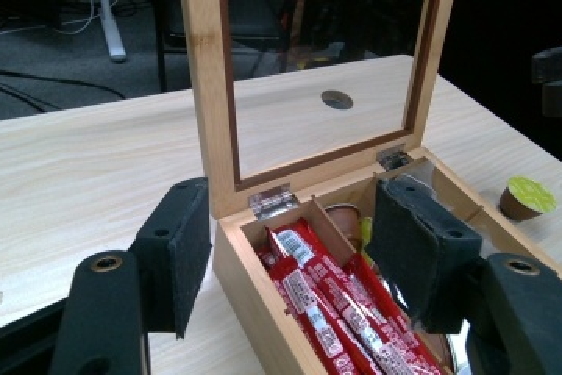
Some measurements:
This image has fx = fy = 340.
Operator: What's the small metal hinge located at (273, 200)'s width, in cm? Format: JSON
Robot: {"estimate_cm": 2}
Operator: How far does the small metal hinge located at (273, 200) sit from the lid located at (267, 125), in cm? Format: JSON
Robot: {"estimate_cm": 6}
Operator: The lid located at (267, 125) is how far from the camera, in cm? Format: JSON
Robot: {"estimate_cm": 24}
